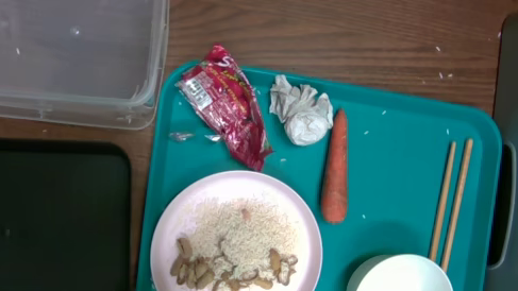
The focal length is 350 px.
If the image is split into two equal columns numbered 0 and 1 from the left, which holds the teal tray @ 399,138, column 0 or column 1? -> column 1
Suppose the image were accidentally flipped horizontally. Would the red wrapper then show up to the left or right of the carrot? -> right
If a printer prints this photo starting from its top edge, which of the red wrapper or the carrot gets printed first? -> the red wrapper
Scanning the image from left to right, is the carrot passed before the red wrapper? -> no
